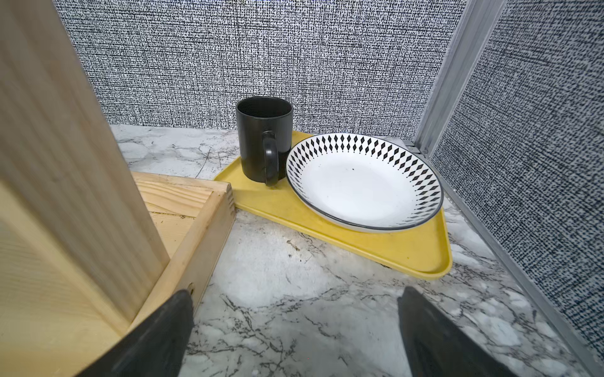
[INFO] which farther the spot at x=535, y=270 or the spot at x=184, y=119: The spot at x=184, y=119
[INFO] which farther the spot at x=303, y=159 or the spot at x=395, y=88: The spot at x=395, y=88
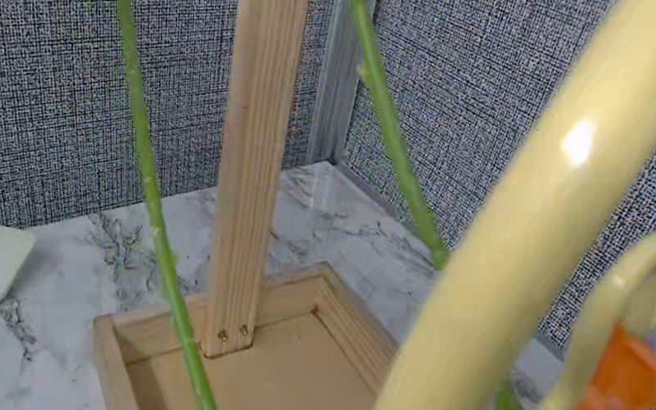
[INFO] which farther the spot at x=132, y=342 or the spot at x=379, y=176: The spot at x=379, y=176
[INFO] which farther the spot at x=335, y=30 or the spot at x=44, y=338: The spot at x=335, y=30
